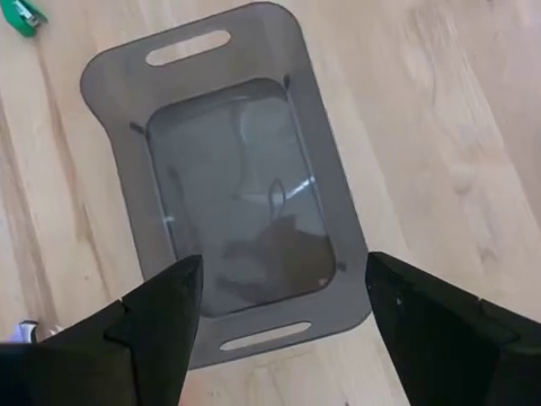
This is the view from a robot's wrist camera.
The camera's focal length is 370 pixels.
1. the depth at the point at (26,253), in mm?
289
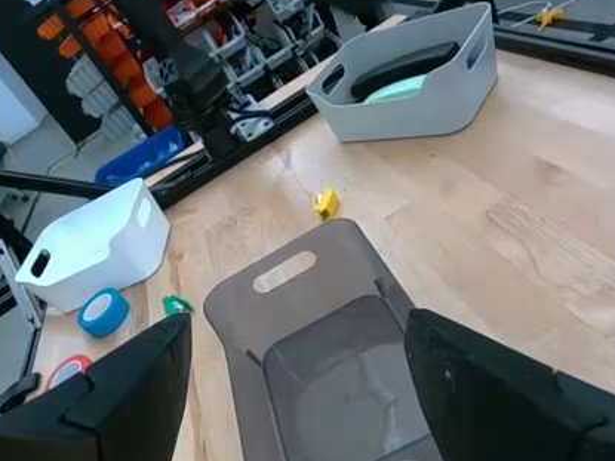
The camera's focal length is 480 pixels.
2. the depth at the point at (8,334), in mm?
2656
